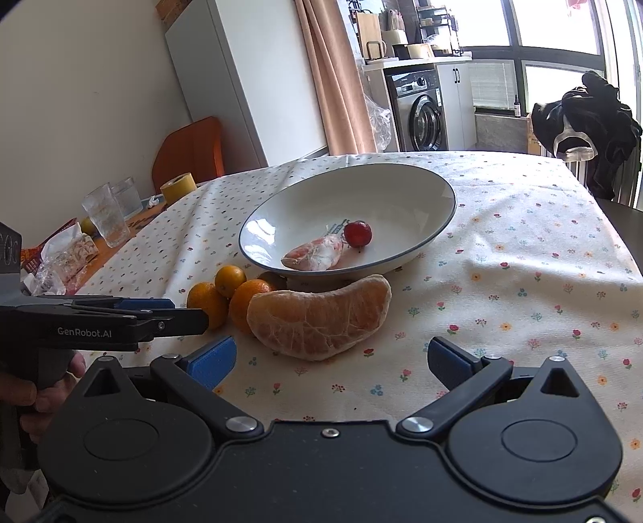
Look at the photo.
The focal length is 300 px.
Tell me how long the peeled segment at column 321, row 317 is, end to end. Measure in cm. ~8.6 cm
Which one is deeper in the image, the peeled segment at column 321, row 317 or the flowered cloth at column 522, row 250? The flowered cloth
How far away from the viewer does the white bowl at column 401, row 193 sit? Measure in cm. ~30.7 cm
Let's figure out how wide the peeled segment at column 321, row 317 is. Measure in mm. ~41 mm
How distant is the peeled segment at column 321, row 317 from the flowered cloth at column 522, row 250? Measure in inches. ~7.0 in
